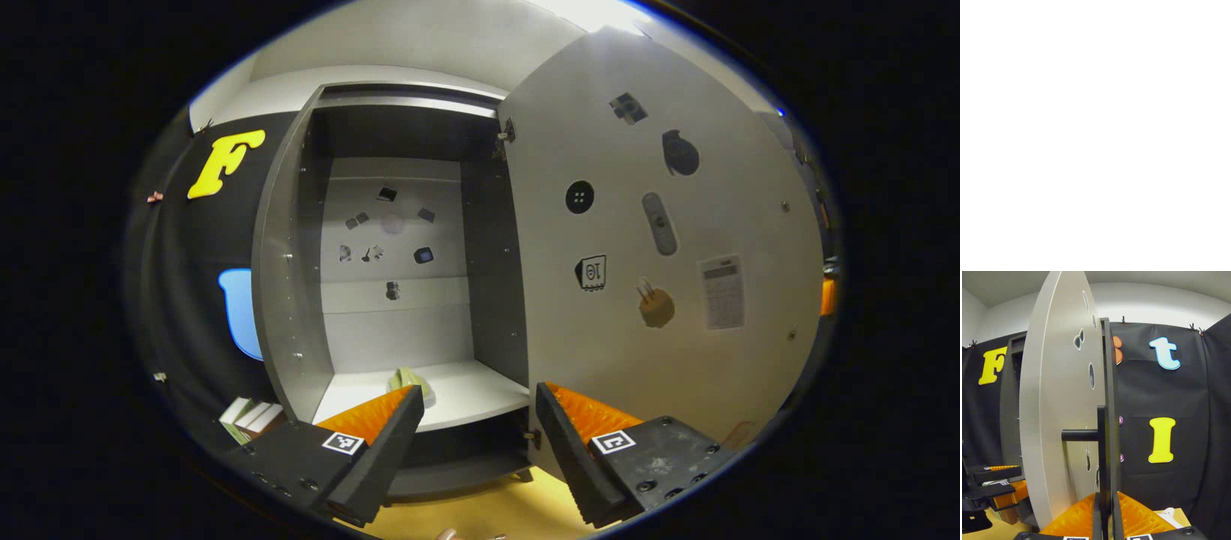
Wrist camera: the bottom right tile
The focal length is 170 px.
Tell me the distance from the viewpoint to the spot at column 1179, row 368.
89.7 centimetres.
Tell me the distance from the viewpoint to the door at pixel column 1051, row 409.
11.4 centimetres.
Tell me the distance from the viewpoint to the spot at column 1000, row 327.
97.4 centimetres.
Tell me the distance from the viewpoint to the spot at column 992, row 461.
78.0 centimetres.
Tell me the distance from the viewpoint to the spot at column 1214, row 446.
75.8 centimetres.
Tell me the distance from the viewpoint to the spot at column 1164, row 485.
80.3 centimetres.
